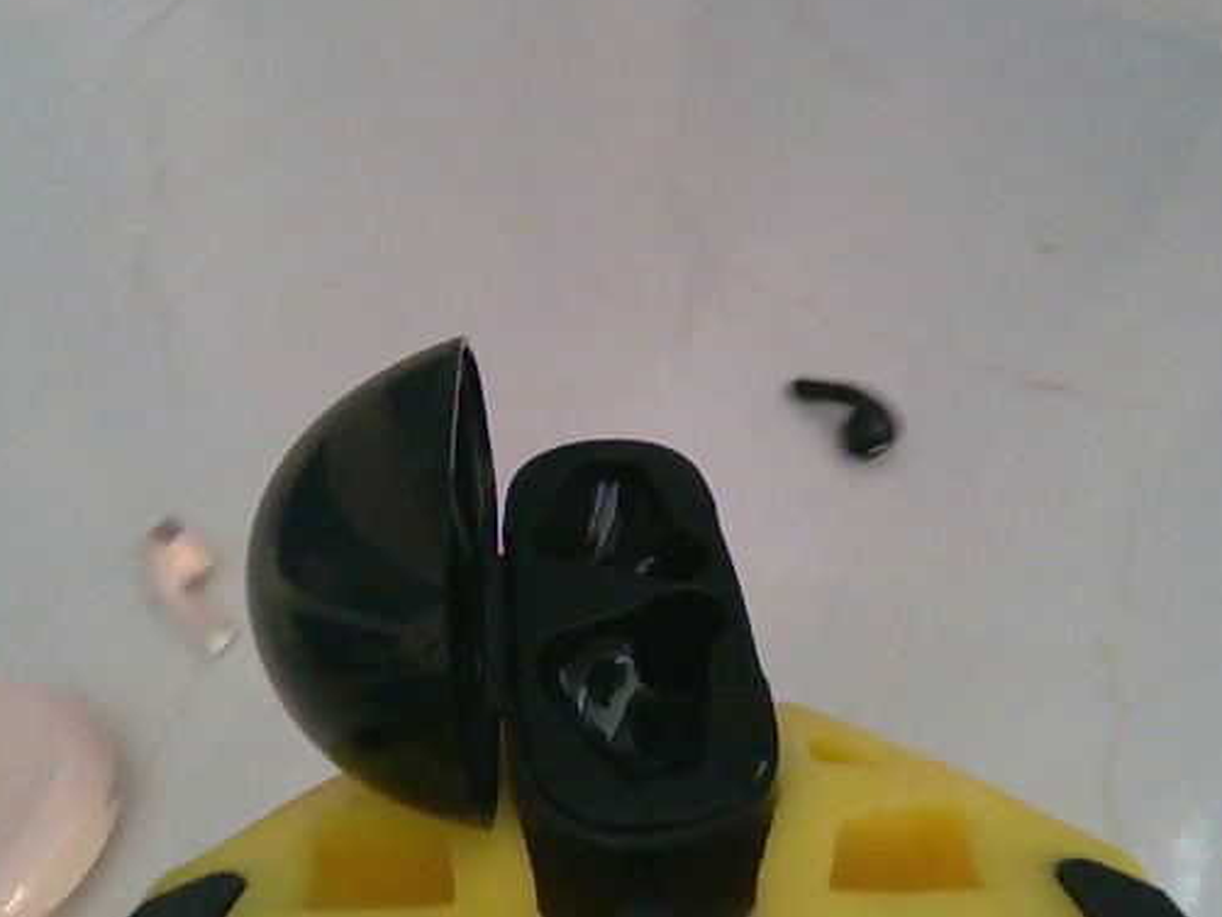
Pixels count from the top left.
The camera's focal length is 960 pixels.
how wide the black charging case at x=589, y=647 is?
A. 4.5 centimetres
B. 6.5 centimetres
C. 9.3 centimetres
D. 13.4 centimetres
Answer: A
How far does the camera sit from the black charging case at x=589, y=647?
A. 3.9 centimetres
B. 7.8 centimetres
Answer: B
